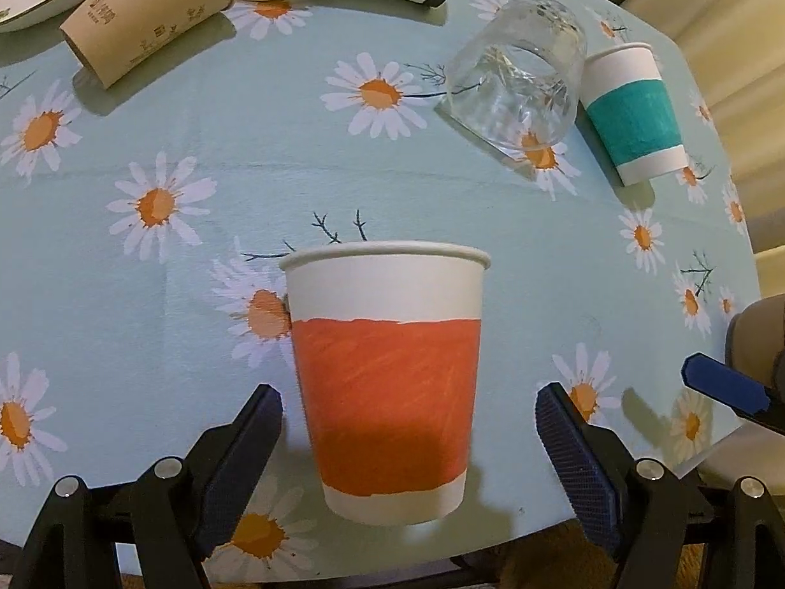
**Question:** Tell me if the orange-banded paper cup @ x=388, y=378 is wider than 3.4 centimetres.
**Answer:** yes

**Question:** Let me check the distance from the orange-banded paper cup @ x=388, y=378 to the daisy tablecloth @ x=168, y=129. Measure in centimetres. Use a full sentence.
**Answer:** The real-world distance between the orange-banded paper cup @ x=388, y=378 and the daisy tablecloth @ x=168, y=129 is approximately 16.4 centimetres.

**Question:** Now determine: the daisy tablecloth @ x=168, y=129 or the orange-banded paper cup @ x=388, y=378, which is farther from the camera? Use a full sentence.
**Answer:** Of the pair the daisy tablecloth @ x=168, y=129 and the orange-banded paper cup @ x=388, y=378, the one farther out is the daisy tablecloth.

